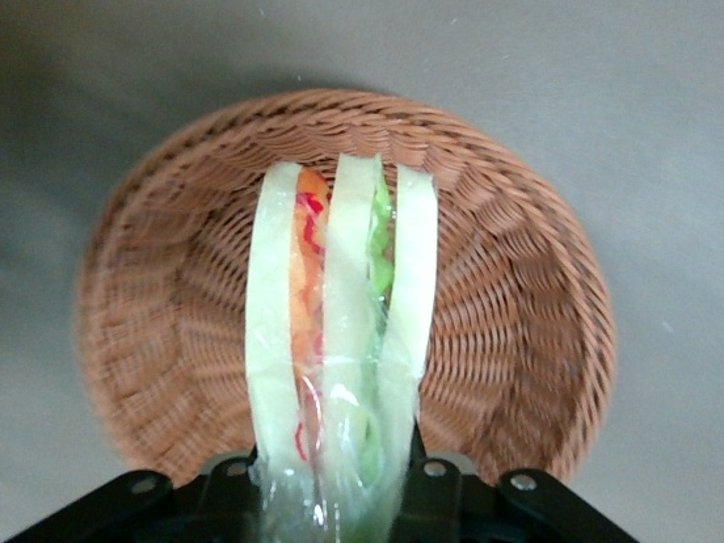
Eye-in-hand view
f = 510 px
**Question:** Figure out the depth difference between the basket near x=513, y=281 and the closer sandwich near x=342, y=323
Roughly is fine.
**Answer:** 172 mm

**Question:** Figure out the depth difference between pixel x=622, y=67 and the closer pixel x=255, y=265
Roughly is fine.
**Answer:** 134 mm

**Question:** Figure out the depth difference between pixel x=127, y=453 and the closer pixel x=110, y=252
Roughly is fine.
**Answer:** 41 mm

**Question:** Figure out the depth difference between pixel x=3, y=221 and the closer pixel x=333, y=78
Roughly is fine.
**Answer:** 50 mm

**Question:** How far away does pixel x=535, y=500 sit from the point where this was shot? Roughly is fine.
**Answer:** 102 mm

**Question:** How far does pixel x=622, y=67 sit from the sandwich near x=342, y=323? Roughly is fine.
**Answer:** 233 mm

